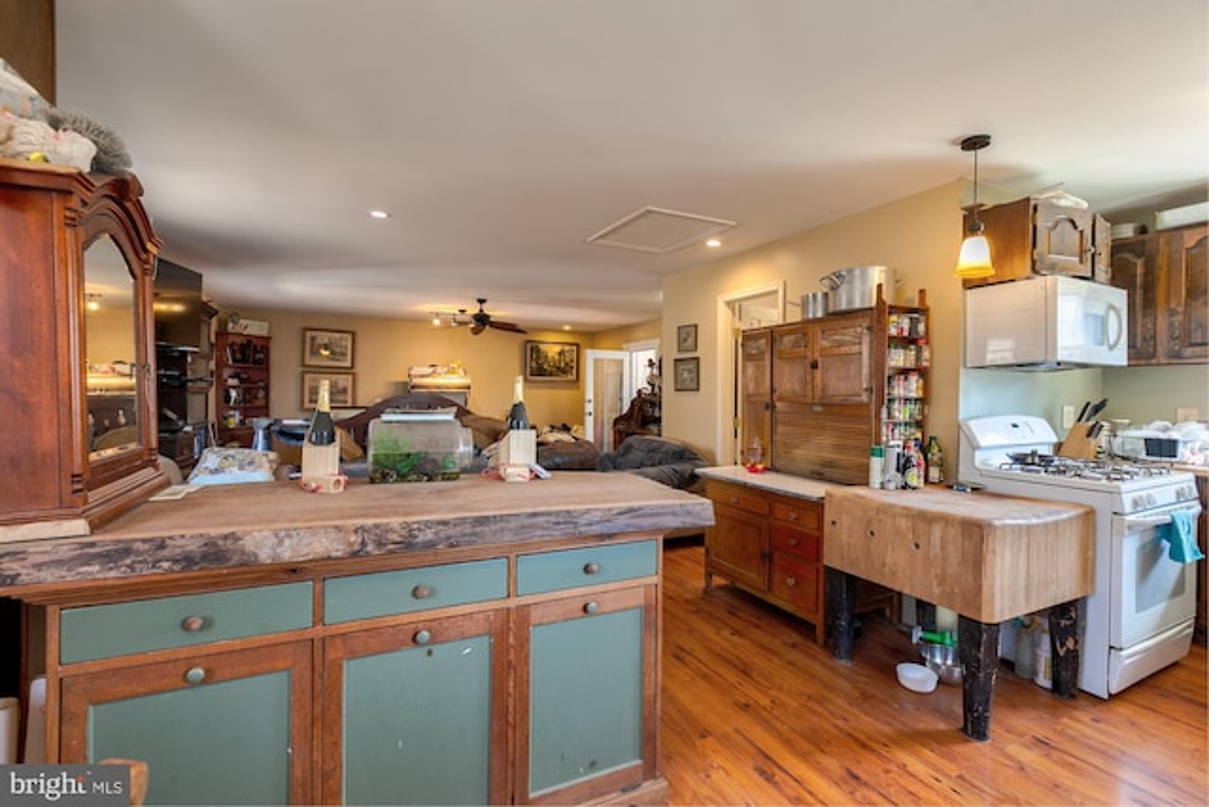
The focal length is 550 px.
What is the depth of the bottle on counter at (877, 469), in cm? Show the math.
Endpoints: (877, 444), (876, 488)
True size ~ 21.5 cm
Size in the image = sqrt((877 - 876)**2 + (488 - 444)**2) = 44 px
Distance = focal length * true size / size in the image = 550 * 21.5 / 44 = 268.8 cm
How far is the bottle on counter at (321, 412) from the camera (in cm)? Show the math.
Endpoints: (321, 379), (321, 446)
True size ~ 20.5 cm
Size in the image = 446 - 379 = 67 px
Distance = focal length * true size / size in the image = 550 * 20.5 / 67 = 168.3 cm
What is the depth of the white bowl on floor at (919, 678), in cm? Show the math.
Endpoints: (895, 672), (938, 681)
True size ~ 19.5 cm
Size in the image = sqrt((938 - 895)**2 + (681 - 672)**2) = 44 px
Distance = focal length * true size / size in the image = 550 * 19.5 / 44 = 243.8 cm
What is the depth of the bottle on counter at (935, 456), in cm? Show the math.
Endpoints: (933, 434), (935, 484)
True size ~ 25.9 cm
Size in the image = sqrt((935 - 933)**2 + (484 - 434)**2) = 50 px
Distance = focal length * true size / size in the image = 550 * 25.9 / 50 = 284.9 cm
